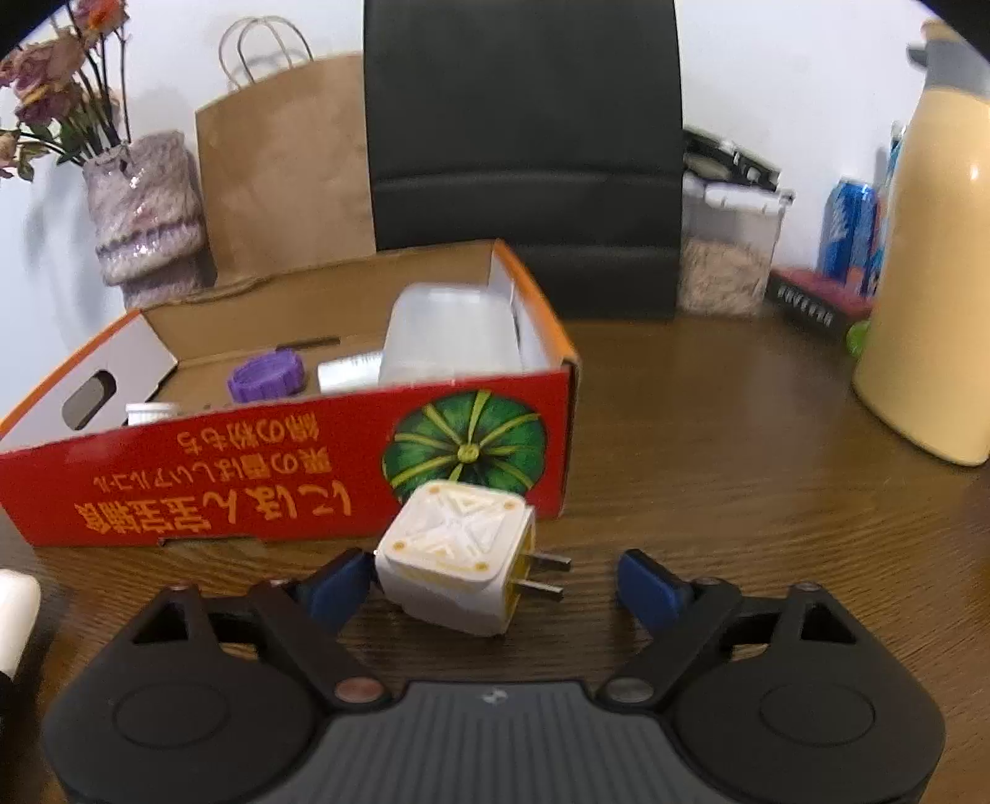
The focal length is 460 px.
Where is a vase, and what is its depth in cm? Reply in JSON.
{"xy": [145, 209], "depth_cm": 31.0}
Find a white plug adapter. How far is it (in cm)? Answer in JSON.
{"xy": [458, 556], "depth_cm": 13.7}
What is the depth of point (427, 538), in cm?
14.3
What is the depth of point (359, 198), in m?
0.360
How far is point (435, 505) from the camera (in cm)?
15.4
